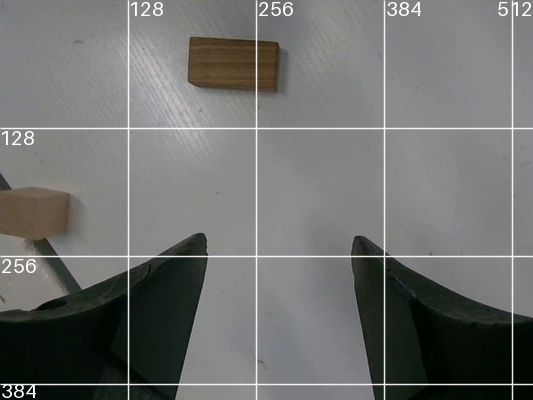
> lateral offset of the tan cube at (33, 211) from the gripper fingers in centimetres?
Close to 17.2 cm left.
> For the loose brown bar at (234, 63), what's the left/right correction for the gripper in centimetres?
Looks like 3.3 cm left.
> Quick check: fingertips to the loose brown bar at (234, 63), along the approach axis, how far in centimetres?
13.5 cm along the approach axis.
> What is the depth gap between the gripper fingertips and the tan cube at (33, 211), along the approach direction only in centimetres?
Estimated 6.4 cm.
